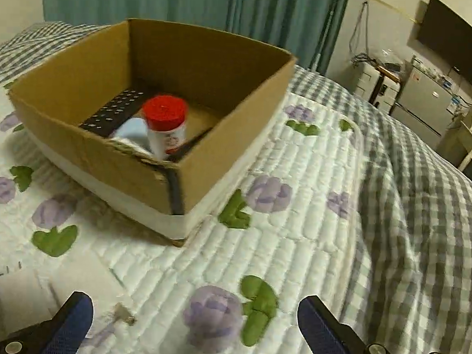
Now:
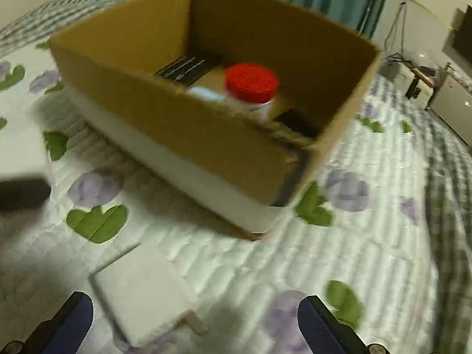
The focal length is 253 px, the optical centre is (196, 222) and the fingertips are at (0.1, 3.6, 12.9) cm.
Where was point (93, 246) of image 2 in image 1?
[52, 260]
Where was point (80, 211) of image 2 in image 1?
[41, 232]
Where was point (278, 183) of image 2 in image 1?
[166, 198]
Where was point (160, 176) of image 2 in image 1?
[102, 199]
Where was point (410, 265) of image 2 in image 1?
[332, 256]
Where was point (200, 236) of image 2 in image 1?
[135, 246]
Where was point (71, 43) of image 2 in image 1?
[24, 93]
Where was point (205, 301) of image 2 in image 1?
[137, 299]
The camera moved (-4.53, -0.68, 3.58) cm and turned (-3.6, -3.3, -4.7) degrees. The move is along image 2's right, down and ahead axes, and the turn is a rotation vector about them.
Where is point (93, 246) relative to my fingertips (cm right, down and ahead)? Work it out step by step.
In image 1: (52, 260)
Lens distortion: too large to triangulate
Depth by eye ≈ 17.2 cm
Right of the camera ≈ -7.4 cm
Down from the camera ≈ 1.8 cm
From the fingertips = (right, down, depth) − fingertips = (-7.4, 1.8, 17.2) − (0.1, 3.6, 12.9) = (-7.5, -1.8, 4.3) cm
Would closing now pinch that exact spot? no
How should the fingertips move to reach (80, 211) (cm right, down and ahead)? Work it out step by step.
In image 1: (41, 232)
Lens distortion: too large to triangulate
Depth by eye ≈ 18.4 cm
Right of the camera ≈ -9.1 cm
Down from the camera ≈ -0.9 cm
From the fingertips = (right, down, depth) − fingertips = (-9.1, -0.9, 18.4) − (0.1, 3.6, 12.9) = (-9.2, -4.5, 5.5) cm
Would closing now pinch that exact spot? no
